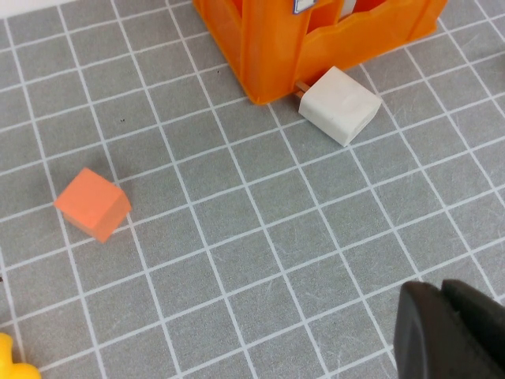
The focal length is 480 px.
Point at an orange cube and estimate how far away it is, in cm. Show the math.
Location: (91, 203)
Edge pixels: (69, 184), (118, 224)
Apparent span = √((118 - 69)² + (224 - 184)²) = 63 px
Real span ≈ 4.8 cm
Depth = focal length × real span / apparent span = 480 × 4.8 / 63 = 36.6 cm
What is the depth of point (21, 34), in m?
0.451
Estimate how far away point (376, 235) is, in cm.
39.3
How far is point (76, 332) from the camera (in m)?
0.349
